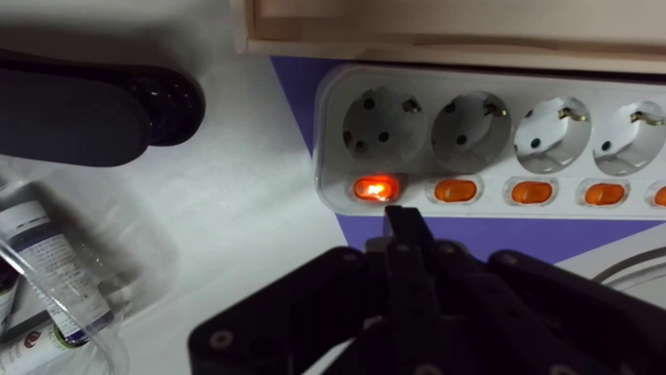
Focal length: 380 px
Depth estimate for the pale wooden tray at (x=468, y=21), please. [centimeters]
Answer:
19.5
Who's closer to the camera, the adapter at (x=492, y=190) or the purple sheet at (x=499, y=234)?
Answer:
adapter
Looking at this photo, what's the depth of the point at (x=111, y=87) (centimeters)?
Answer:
14.8
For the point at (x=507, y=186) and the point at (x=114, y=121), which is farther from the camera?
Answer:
point at (x=507, y=186)
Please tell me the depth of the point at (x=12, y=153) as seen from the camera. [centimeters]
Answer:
14.8
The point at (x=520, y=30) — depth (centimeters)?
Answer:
19.9
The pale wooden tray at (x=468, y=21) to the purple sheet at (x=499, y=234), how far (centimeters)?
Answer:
13.5
